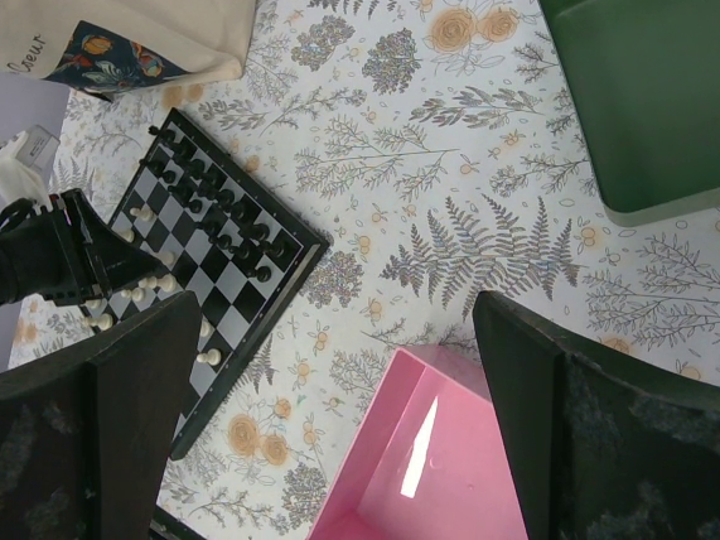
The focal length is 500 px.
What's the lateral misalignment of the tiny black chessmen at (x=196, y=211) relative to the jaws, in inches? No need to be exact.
Left: 6 inches.
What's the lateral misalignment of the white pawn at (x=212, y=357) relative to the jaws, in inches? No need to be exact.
Left: 5 inches.
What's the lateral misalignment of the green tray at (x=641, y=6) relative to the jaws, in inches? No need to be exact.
Right: 9 inches.
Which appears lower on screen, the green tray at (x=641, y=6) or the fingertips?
The fingertips.
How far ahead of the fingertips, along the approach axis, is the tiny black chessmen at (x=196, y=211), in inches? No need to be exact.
11 inches.
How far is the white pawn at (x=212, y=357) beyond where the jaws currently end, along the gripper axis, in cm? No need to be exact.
15 centimetres.
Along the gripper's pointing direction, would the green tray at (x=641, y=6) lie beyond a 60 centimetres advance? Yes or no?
No.
